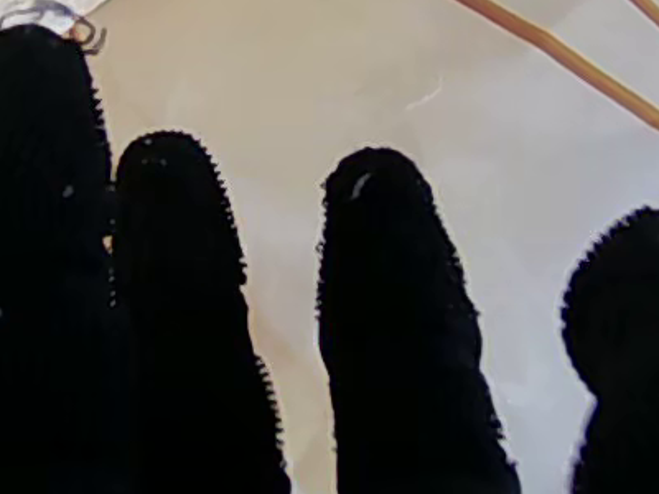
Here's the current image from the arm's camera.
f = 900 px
the point at column 513, row 361 depth from viewpoint - 43.1 cm
the point at column 244, row 60 range from camera - 43.2 cm
the point at column 557, row 74 camera range - 48.0 cm
the point at column 463, row 122 z-depth - 45.8 cm
the point at column 320, row 135 observed depth - 43.4 cm
the point at column 289, row 30 depth from viewpoint - 44.4 cm
